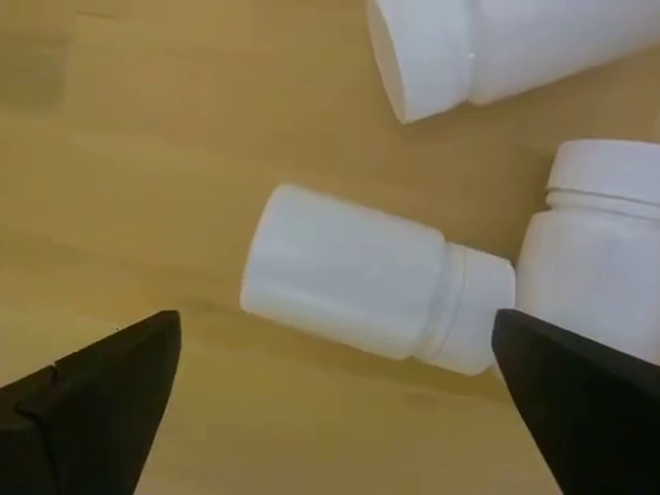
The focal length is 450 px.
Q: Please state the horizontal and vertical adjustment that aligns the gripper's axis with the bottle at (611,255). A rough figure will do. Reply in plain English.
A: Lining the jaws up with the bottle at (611,255) requires a translation of 3 inches right and 1 inch up.
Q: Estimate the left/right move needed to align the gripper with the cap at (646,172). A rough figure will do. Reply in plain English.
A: The TCP must translate sideways to align with the cap at (646,172), by 3 inches right.
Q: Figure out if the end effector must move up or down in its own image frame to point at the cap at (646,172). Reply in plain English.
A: In the camera picture, the jaws need to travel toward the cap at (646,172) by going up.
